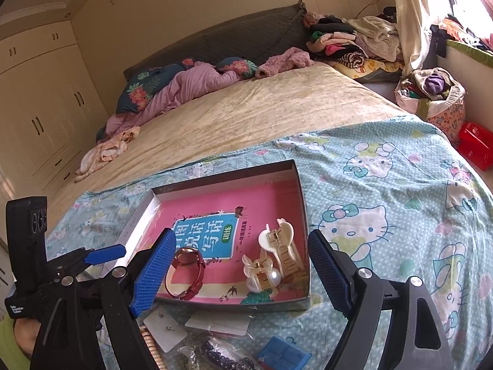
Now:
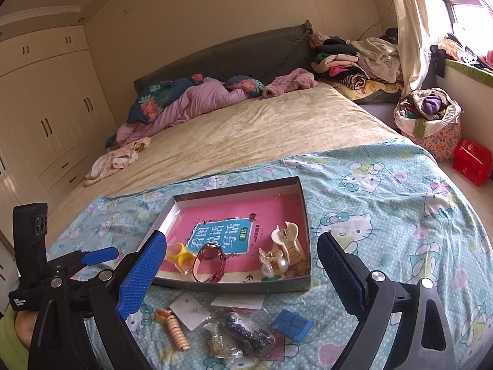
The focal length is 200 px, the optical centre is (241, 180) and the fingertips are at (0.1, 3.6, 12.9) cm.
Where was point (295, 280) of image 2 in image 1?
[290, 299]
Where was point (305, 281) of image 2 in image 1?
[304, 298]
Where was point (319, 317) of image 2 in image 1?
[319, 345]
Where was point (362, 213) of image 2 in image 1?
[374, 205]
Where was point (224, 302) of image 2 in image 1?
[201, 322]
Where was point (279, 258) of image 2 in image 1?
[269, 269]
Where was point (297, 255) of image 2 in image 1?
[292, 263]
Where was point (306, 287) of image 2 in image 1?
[304, 305]
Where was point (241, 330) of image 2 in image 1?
[220, 360]
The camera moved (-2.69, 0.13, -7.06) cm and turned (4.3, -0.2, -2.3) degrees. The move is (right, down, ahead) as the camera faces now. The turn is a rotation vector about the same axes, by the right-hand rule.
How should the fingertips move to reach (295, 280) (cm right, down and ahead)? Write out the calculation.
Match in image 1: (290, 299)
Lens distortion: too large to triangulate
Depth ≈ 21.2 cm
Right of the camera ≈ 6.5 cm
Down from the camera ≈ 12.0 cm
Offset = (right, down, depth) − fingertips = (6.5, 12.0, 21.2) − (0.1, 3.6, 12.9) = (6.4, 8.4, 8.3) cm
Between the fingers? no
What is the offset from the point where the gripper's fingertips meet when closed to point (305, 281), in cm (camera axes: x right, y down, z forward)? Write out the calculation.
Match in image 1: (304, 298)
Lens distortion: too large to triangulate
Depth ≈ 21.2 cm
Right of the camera ≈ 7.8 cm
Down from the camera ≈ 12.3 cm
Offset = (right, down, depth) − fingertips = (7.8, 12.3, 21.2) − (0.1, 3.6, 12.9) = (7.7, 8.7, 8.3) cm
Between the fingers? no
